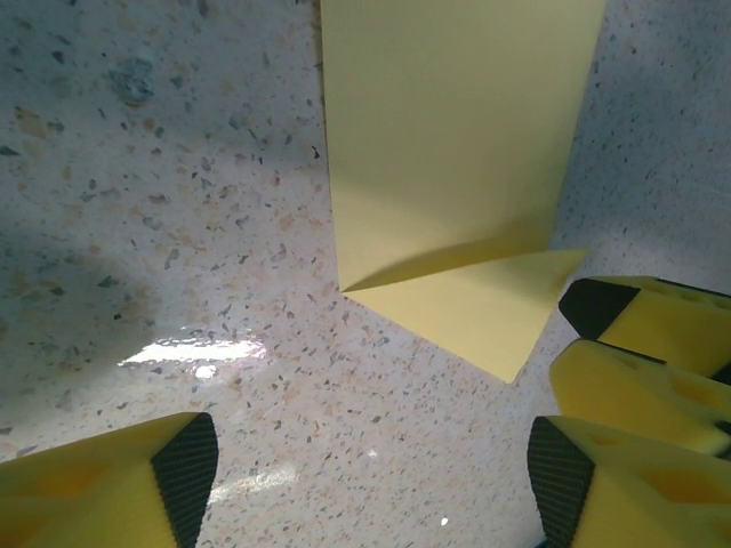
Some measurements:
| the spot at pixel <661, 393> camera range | 0.100m |
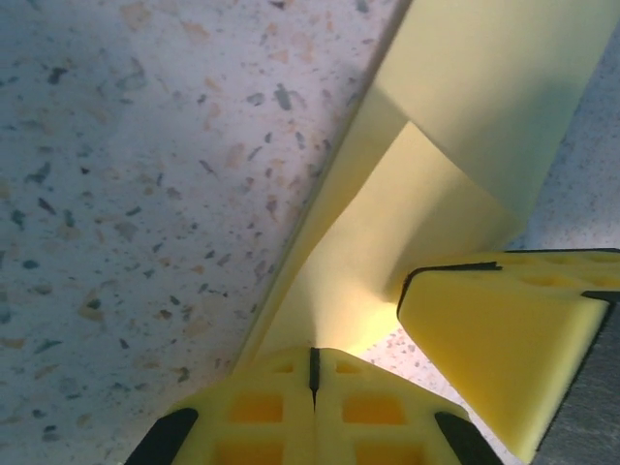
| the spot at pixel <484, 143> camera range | 0.116m |
